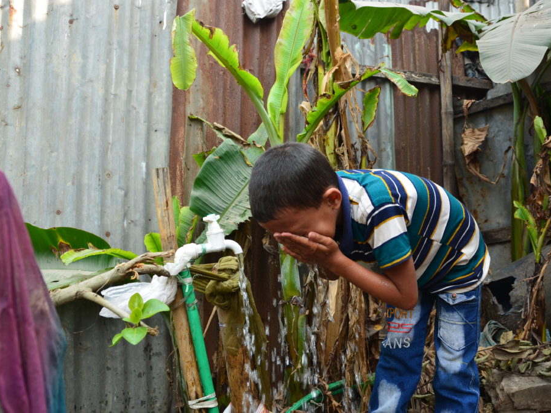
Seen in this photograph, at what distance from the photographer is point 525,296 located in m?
3.19

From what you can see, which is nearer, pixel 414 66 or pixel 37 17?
pixel 37 17

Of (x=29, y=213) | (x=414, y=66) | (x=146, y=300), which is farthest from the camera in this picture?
(x=414, y=66)

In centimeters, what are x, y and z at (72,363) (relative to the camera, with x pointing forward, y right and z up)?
(292, -112, -86)

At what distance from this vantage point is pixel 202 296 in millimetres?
3236

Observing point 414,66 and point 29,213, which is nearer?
point 29,213

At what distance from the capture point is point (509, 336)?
3.20m

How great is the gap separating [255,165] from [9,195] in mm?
954

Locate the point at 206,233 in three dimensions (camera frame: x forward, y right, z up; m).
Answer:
(2.44, -0.32, -0.13)

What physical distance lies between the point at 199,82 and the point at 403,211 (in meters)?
2.15

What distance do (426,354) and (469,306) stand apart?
44.0 inches

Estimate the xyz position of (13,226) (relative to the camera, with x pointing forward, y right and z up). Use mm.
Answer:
(819, -403, -31)

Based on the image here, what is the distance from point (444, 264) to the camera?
1.94 meters

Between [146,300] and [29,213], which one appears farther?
[29,213]

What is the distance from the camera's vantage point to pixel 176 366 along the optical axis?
268cm

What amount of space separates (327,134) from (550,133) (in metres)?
2.03

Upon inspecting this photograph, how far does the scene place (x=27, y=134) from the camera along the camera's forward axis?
303 cm

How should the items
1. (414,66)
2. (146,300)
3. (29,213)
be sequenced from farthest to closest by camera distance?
(414,66) → (29,213) → (146,300)

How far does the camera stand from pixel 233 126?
11.5 feet

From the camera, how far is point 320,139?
10.1ft

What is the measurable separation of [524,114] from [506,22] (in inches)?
34.4

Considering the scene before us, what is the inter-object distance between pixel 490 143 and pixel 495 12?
3.95 ft

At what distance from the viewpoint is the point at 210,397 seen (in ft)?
7.53
